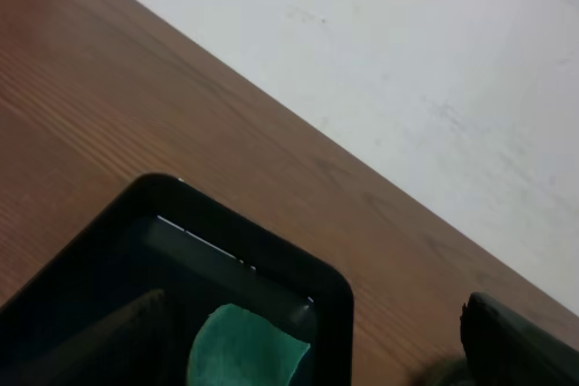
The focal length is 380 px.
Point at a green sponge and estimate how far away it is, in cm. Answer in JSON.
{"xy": [247, 355], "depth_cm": 22.4}
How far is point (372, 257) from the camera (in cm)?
43.6
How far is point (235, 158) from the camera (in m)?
0.429
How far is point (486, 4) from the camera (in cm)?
49.6
